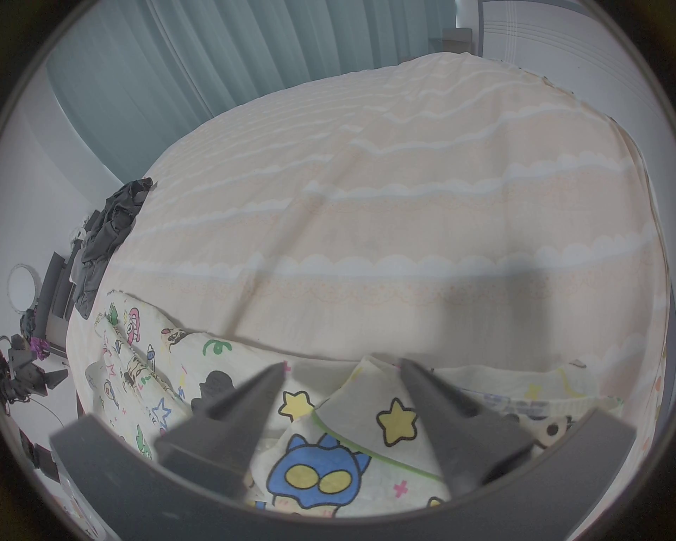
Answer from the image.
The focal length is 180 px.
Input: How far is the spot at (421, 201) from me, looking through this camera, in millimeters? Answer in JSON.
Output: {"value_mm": 133}
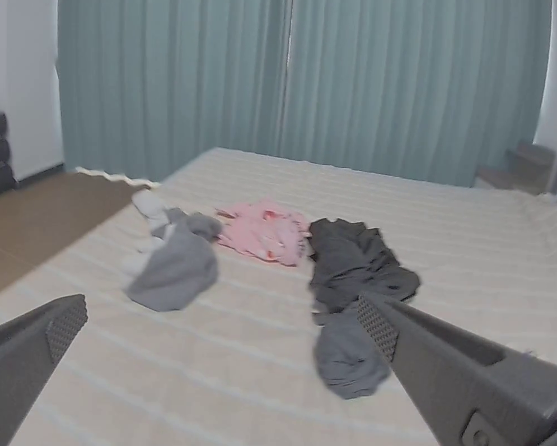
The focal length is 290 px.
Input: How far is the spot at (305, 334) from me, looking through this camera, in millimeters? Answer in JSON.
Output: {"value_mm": 525}
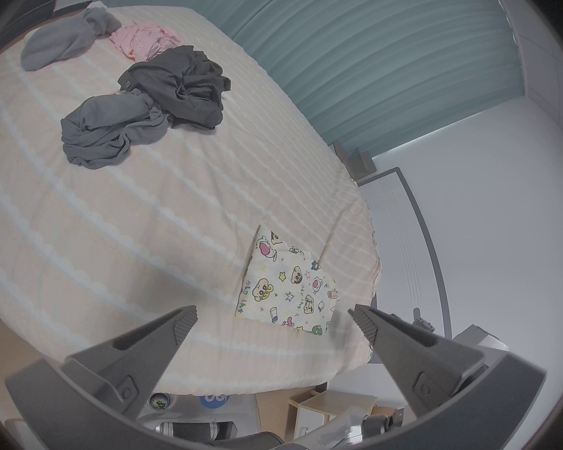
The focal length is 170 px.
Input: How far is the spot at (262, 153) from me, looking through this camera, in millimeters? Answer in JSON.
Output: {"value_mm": 513}
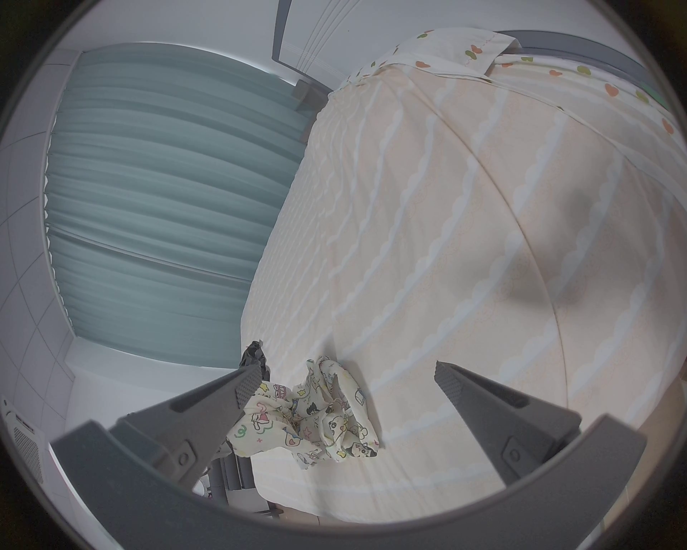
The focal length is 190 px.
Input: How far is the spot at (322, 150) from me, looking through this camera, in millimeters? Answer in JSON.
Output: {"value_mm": 514}
